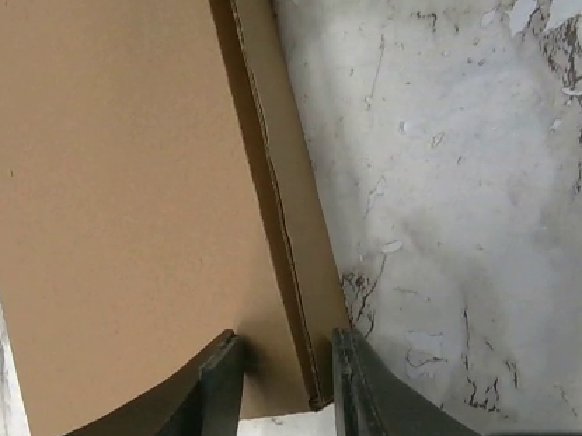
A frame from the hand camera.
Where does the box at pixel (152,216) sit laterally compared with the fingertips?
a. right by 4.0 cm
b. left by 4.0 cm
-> b.
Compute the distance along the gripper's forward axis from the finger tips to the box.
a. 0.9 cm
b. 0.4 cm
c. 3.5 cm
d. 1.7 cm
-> c.
